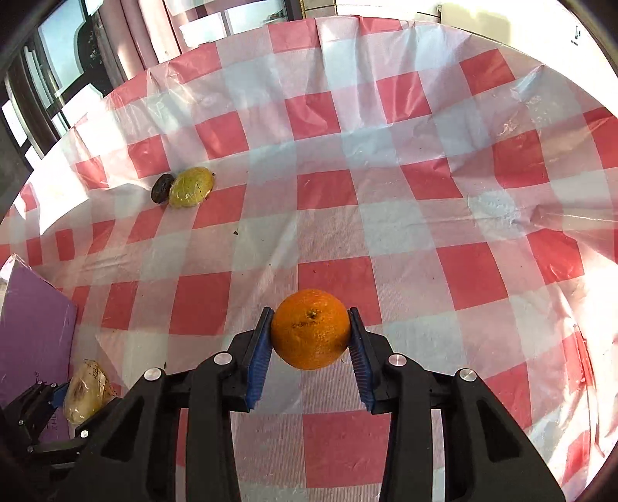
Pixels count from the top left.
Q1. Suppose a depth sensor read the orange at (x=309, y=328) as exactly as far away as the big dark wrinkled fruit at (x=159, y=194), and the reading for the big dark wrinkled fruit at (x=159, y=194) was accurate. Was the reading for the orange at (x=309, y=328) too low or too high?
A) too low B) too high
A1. B

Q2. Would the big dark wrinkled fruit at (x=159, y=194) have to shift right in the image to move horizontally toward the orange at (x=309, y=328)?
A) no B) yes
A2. B

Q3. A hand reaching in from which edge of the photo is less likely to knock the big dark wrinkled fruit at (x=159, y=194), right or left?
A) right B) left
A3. A

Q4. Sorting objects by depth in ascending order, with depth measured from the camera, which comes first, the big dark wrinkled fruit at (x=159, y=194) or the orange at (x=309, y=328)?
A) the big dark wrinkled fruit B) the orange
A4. B

